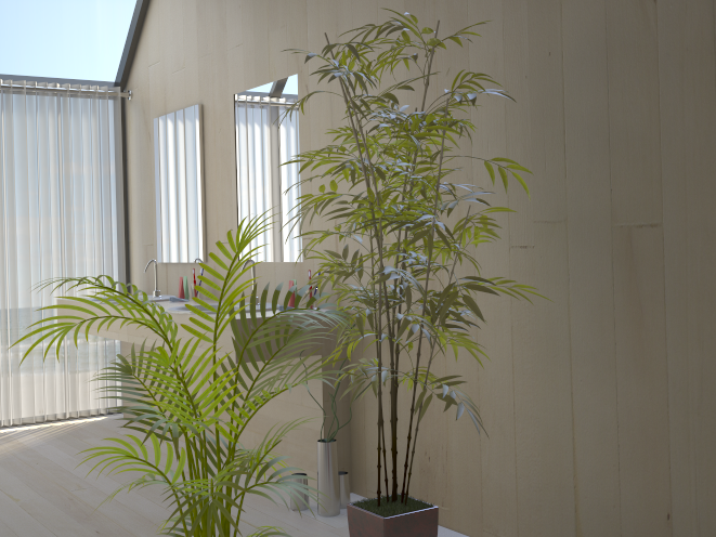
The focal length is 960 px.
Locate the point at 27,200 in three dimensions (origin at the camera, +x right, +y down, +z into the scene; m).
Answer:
(-1.99, -0.41, 5.75)

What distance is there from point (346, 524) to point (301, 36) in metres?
2.14

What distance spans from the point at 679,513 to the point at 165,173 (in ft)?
12.4

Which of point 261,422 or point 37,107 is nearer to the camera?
point 261,422

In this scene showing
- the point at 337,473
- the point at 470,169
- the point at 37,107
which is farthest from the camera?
the point at 37,107

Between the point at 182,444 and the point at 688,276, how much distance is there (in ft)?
10.8

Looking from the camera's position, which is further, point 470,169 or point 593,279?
point 470,169

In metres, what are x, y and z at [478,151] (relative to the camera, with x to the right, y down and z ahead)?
(0.42, -0.41, 3.35)

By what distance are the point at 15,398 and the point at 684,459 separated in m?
4.28

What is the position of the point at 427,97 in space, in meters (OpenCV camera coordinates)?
(0.26, -0.64, 3.57)

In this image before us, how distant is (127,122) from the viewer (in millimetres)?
6185

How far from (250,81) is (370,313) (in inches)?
88.9

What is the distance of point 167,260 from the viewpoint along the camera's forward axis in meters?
5.65

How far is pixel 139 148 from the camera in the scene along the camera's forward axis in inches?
237

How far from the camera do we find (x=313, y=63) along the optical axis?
4238 millimetres

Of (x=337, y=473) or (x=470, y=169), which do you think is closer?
(x=470, y=169)

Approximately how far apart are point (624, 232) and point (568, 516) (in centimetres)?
93

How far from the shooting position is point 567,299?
3028 mm

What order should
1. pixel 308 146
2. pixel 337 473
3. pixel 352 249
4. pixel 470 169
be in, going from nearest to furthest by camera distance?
pixel 470 169 < pixel 337 473 < pixel 352 249 < pixel 308 146

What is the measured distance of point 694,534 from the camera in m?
2.67

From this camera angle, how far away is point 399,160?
287 cm

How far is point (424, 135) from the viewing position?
2.64 metres

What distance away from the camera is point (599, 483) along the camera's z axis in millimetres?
2947
